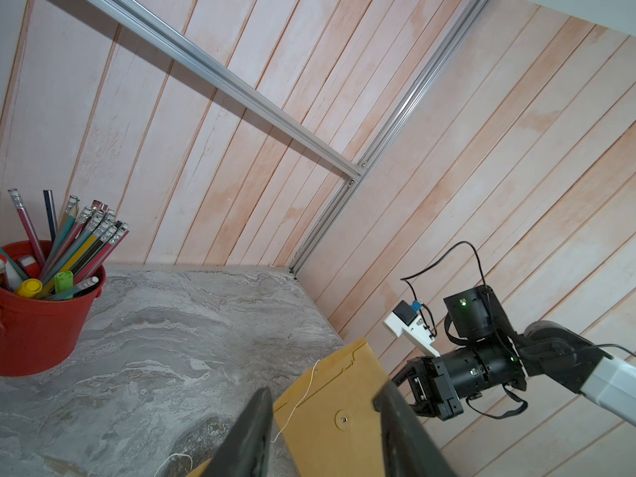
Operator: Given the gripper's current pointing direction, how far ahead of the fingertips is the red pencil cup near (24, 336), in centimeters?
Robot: Approximately 14.6cm.
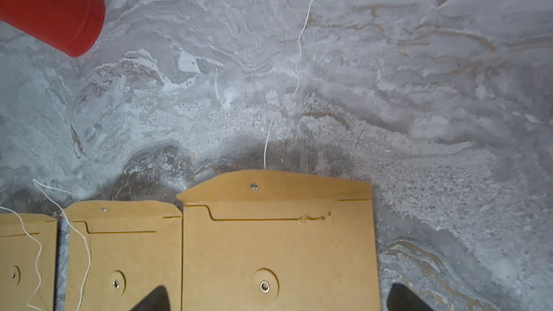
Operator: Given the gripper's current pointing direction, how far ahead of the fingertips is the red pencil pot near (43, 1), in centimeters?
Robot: Approximately 24.0cm.
